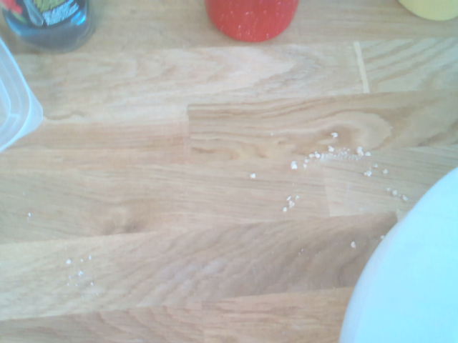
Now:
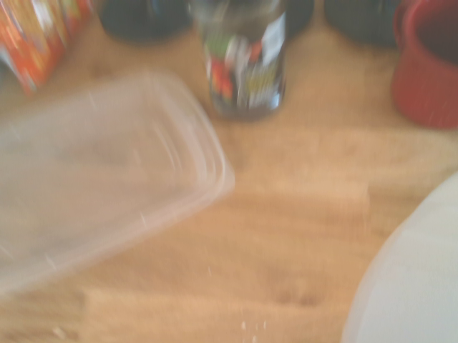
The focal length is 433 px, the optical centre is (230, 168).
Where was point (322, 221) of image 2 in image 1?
[143, 147]
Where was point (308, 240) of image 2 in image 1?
[130, 168]
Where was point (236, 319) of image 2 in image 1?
[60, 257]
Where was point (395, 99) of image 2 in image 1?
[210, 13]
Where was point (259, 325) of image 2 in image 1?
[84, 258]
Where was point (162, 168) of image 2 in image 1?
out of view
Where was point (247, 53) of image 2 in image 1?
out of view
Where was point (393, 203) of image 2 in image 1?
[211, 120]
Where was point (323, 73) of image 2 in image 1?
out of view
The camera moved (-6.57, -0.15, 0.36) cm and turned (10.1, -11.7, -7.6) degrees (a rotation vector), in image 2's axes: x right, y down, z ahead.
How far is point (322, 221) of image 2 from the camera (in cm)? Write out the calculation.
In image 1: (143, 147)
Lens distortion: small
Corrected for the turn = (143, 147) rotated by (-10.1, 11.7, 7.6) degrees = (231, 218)
Disparity in x = 231 - 322 = -91 px
Pixels from centre = 231 - 230 = 1 px
Depth = (focal length · move right - pixels from centre · move ahead) / disparity = (433 · (-6.57) - 1 · 0.36) / (-91) = (-2844.81 - 0.36) / (-91) = -2845.17 / (-91) = 31.3 cm
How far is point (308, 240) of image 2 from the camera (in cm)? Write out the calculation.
In image 1: (130, 168)
Lens distortion: small
Corrected for the turn = (130, 168) rotated by (-10.1, 11.7, 7.6) degrees = (215, 237)
Disparity in x = 215 - 308 = -93 px
Pixels from centre = 215 - 230 = -15 px
Depth = (focal length · move right - pixels from centre · move ahead) / disparity = (433 · (-6.57) - (-15) · 0.36) / (-93) = (-2844.81 - (-5.4)) / (-93) = -2839.41 / (-93) = 30.5 cm
